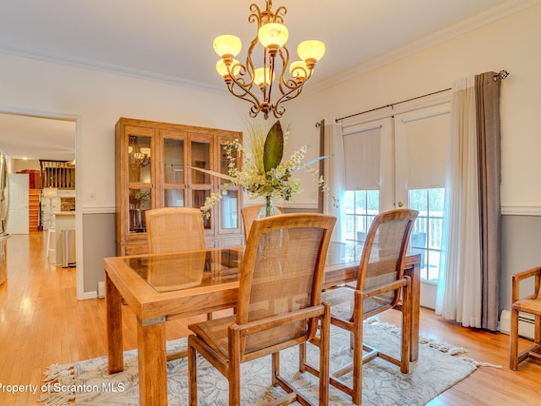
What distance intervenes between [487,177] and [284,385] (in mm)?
2254

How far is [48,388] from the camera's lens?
1.79 m

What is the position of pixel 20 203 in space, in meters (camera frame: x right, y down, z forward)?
(-8.10, 0.03, 9.91)

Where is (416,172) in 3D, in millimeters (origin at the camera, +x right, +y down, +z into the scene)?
(1463, -304, 3198)

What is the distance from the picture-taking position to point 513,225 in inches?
103

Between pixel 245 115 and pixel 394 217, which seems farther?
pixel 245 115

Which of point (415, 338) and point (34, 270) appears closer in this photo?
point (415, 338)

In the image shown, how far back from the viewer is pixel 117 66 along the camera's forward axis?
11.5ft

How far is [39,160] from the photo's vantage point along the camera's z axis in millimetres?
10650

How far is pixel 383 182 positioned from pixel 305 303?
243 centimetres

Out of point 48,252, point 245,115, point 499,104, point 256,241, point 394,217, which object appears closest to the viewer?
point 256,241

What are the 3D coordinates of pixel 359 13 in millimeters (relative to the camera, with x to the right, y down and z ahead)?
(726, -1542, 2588)

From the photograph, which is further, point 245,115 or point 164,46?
point 245,115

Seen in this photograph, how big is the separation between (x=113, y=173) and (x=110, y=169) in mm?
52

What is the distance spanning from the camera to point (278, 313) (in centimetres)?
133

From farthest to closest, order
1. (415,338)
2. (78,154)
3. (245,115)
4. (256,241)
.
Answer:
(245,115), (78,154), (415,338), (256,241)

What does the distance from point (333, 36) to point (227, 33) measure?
98cm

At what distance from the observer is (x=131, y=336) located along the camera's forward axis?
8.31 feet

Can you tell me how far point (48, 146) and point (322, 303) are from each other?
909cm

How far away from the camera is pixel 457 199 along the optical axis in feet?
9.16

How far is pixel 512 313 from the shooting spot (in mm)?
2081

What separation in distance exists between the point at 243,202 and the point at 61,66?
8.45 ft

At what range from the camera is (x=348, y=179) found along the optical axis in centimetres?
386
